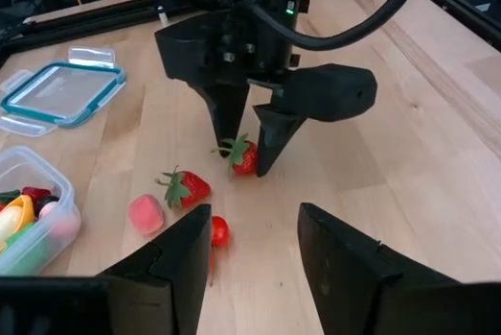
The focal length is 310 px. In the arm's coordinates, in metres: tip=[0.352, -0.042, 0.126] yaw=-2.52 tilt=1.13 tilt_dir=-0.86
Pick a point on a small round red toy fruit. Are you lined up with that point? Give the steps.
Small round red toy fruit: pixel (220, 232)
Where the gripper would land if it went straight down: (281, 333)
Gap right in the image ≈ -0.038 m
Gap up in the image ≈ 0.067 m
Image right, in the arm's axes = (cos(yaw), sin(yaw)) = (cos(-2.52), sin(-2.52)) = (-0.813, -0.582)
Image up, in the arm's axes = (-sin(yaw), cos(yaw)) = (0.582, -0.813)
Move = gap right × image right + gap up × image up = -0.038 × (-0.813, -0.582) + 0.067 × (0.582, -0.813) = (0.070, -0.032) m
Goal = tip + move = (0.352, -0.042) + (0.070, -0.032) = (0.422, -0.074) m
Distance to move = √(0.070² + (-0.032)²) = 0.077 m
Lined up (within 0.02 m)? 0.077 ≥ 0.02, so no
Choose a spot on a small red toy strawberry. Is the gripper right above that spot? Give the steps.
Small red toy strawberry: pixel (243, 149)
Where the gripper would land if it went straight down: (281, 333)
Gap right in the image ≈ -0.016 m
Gap up in the image ≈ 0.147 m
Image right, in the arm's axes = (cos(yaw), sin(yaw)) = (cos(-2.52), sin(-2.52)) = (-0.813, -0.582)
Image up, in the arm's axes = (-sin(yaw), cos(yaw)) = (0.582, -0.813)
Move = gap right × image right + gap up × image up = -0.016 × (-0.813, -0.582) + 0.147 × (0.582, -0.813) = (0.099, -0.110) m
Goal = tip + move = (0.352, -0.042) + (0.099, -0.110) = (0.451, -0.152) m
Distance to move = √(0.099² + (-0.110)²) = 0.148 m
Lined up (within 0.02 m)? 0.148 ≥ 0.02, so no
